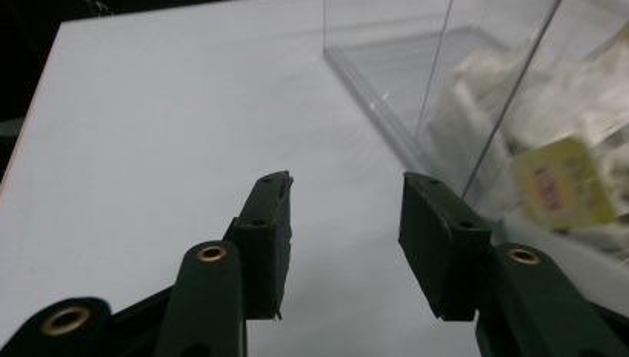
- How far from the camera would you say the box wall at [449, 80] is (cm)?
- 15.3 cm.
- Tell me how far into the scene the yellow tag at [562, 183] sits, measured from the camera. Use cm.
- 10.9 cm.
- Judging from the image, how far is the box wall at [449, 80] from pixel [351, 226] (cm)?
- 8.2 cm.
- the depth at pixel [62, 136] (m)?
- 0.214 m.
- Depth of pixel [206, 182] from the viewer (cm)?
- 18.5 cm.
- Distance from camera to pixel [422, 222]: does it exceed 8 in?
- No.
